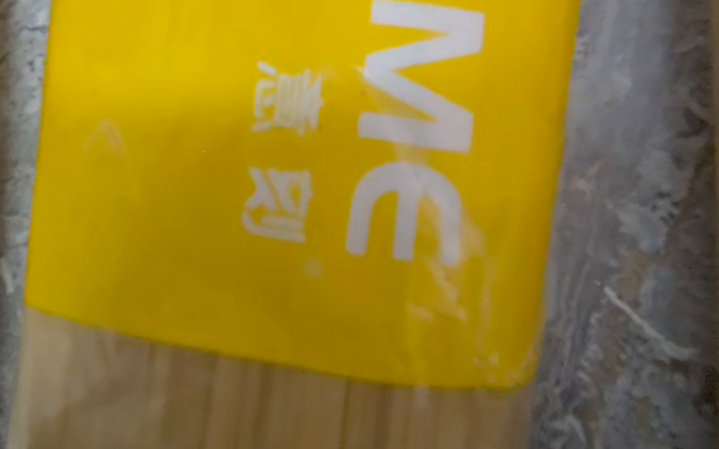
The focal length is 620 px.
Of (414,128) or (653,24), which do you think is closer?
(414,128)

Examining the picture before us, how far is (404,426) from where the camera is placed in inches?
3.62

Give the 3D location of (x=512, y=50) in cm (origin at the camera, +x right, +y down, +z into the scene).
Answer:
(2.1, -2.3, 8.5)

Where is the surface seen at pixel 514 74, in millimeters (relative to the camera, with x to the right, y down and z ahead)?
(21, -20, 86)

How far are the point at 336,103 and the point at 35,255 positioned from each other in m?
0.051

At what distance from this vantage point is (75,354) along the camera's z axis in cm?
9.2

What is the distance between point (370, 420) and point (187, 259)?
3.3cm

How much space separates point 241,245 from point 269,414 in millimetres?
23

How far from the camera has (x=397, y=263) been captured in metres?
0.088

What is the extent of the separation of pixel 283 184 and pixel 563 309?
0.181ft

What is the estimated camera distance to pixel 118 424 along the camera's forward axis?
92 millimetres

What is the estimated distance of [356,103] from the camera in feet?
0.276

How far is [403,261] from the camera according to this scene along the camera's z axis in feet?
0.289

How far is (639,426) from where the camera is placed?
114 mm

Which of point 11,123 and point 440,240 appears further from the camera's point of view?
point 11,123

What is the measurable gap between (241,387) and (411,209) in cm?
3.4

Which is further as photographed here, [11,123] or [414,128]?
[11,123]

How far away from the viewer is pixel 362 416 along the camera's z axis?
0.299 ft

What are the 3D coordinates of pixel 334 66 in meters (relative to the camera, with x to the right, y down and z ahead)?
(-0.004, -0.021, 0.083)

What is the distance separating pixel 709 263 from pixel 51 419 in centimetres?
10.7

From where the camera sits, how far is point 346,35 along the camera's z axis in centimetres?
8.3
